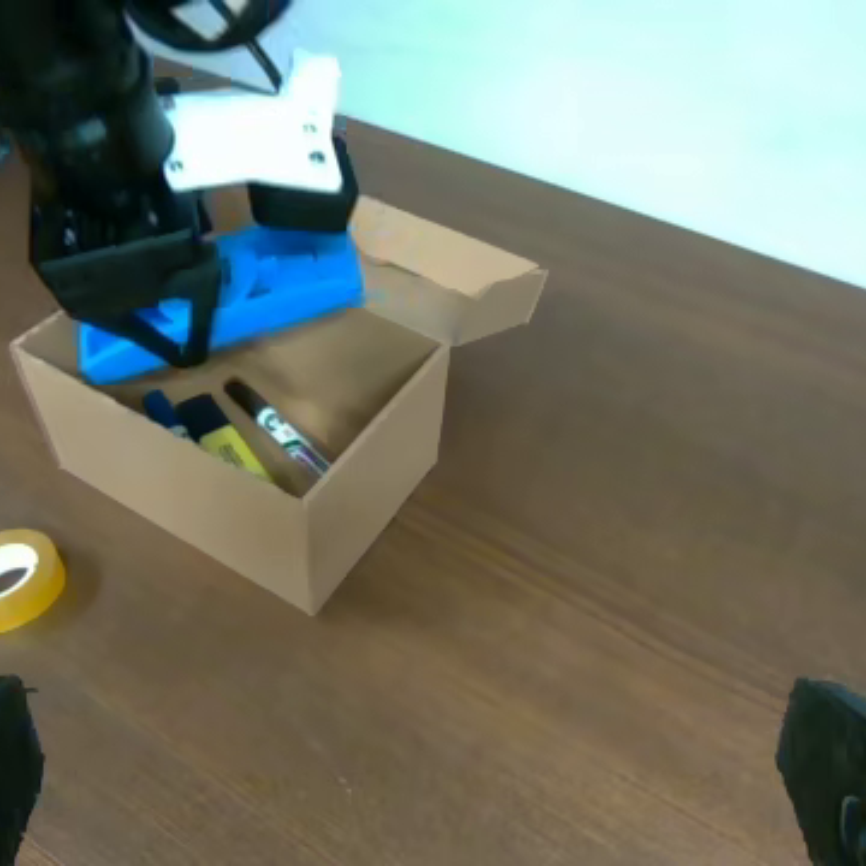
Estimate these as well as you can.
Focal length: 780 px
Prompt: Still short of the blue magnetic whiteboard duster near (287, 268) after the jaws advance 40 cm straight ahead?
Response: no

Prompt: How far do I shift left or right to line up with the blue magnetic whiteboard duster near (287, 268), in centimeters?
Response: Looks like 6.6 cm left.

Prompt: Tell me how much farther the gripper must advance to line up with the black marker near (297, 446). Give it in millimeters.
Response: Close to 369 mm.

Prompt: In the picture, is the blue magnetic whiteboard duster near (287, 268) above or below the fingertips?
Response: The blue magnetic whiteboard duster near (287, 268) appears above the fingertips in the picture.

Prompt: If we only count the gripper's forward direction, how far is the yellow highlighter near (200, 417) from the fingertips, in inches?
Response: 15.2 in.

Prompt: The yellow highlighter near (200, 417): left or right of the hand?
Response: Confirmed: left.

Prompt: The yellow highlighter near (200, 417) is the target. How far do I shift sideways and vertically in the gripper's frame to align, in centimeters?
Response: The gripper should go 14.1 cm left and 13.0 cm down.

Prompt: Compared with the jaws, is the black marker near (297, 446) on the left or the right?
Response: Left, I think.

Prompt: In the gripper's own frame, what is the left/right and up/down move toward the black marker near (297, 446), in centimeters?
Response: To line the gripper up with the black marker near (297, 446) in its own frame, it should move 7.7 cm left and 14.1 cm down.

